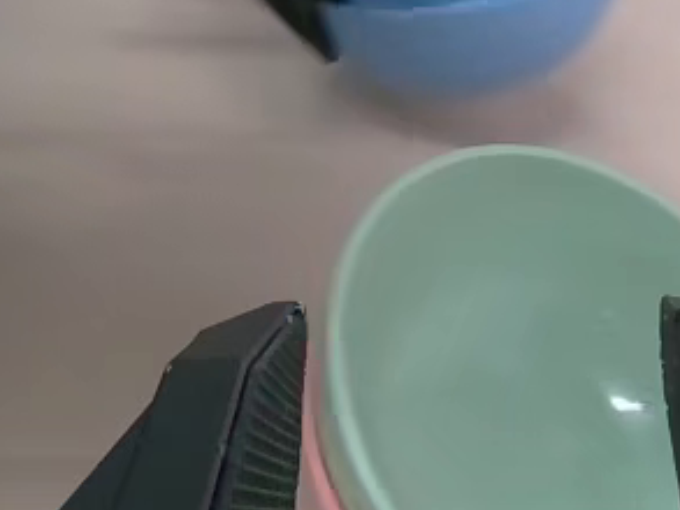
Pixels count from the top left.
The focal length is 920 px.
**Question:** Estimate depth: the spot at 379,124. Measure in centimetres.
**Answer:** Approx. 36.4 cm

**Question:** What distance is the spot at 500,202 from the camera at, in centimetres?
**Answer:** Approx. 23.2 cm

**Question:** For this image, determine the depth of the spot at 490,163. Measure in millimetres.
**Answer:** Approx. 223 mm

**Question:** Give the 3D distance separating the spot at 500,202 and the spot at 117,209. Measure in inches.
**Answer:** Approx. 5.5 in

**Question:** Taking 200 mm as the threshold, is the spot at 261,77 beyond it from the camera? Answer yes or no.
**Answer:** Yes

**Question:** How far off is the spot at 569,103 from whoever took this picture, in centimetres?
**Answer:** Approx. 40.6 cm

